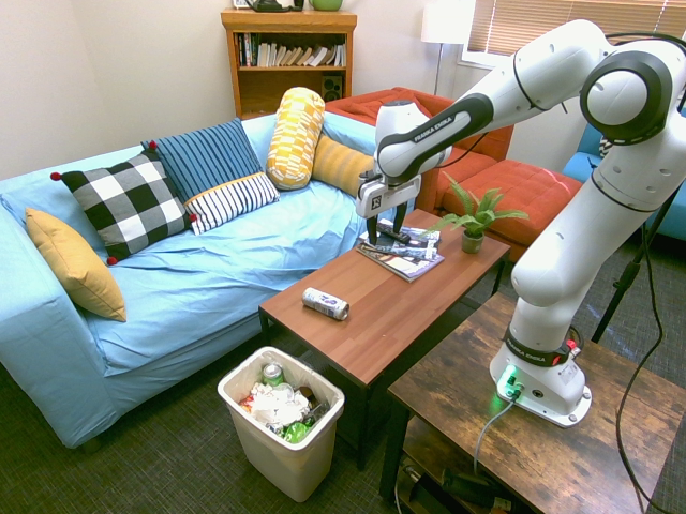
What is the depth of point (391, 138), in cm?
82.9
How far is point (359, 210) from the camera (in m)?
0.998
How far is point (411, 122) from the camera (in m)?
0.898
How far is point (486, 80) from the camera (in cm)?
71.3
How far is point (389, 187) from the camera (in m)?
1.003
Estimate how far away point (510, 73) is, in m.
0.684
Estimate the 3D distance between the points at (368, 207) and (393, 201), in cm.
9.0
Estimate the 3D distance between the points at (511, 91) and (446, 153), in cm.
21.9
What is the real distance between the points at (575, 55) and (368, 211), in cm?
50.4
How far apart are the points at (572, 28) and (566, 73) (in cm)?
6.0
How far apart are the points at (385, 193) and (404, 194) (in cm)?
7.2
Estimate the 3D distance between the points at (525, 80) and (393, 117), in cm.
29.3
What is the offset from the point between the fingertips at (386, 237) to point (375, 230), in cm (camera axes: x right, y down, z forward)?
-3.3, -1.3, -6.0
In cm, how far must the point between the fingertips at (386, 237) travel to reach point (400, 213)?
7.1
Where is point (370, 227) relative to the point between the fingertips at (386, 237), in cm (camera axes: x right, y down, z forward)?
-4.6, -2.2, -5.5
